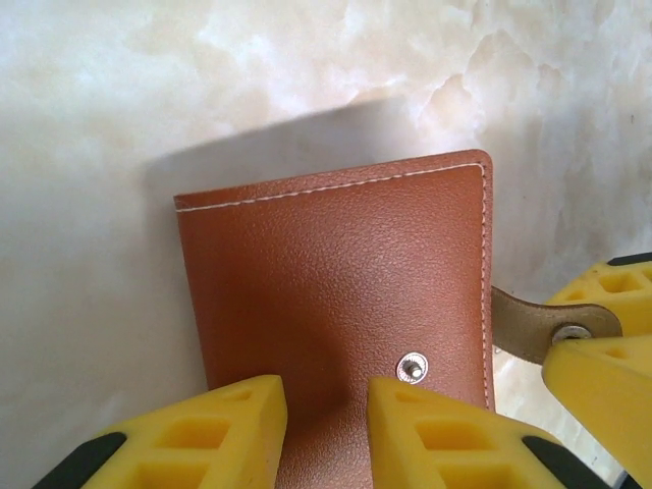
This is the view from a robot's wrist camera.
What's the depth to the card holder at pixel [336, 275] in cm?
9.0 cm.
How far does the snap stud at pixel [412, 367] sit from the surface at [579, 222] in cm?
14.5 cm.
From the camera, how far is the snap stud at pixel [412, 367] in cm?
10.2 cm.
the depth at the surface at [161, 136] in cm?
8.6 cm.
